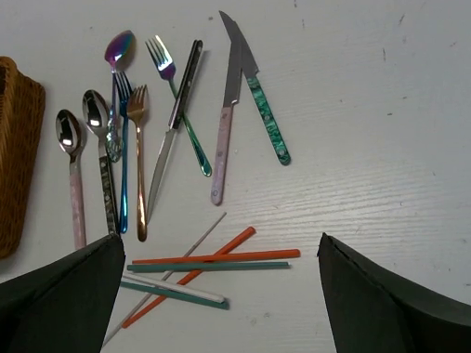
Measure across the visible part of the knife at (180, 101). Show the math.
Real size: about 21.9 cm
Edge pixels: (147, 209), (200, 40)
Size in pixels = sqrt((200 - 147)^2 + (209 - 40)^2) = 177 px
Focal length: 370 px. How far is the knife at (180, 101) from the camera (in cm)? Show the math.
Depth = focal length * real size / size in pixels = 370 * 21.9 / 177 = 45.8 cm
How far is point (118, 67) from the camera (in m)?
0.513
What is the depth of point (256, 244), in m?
0.380
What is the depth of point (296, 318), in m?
0.348
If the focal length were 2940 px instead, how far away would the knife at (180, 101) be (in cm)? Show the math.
Depth = focal length * real size / size in pixels = 2940 * 21.9 / 177 = 363.8 cm
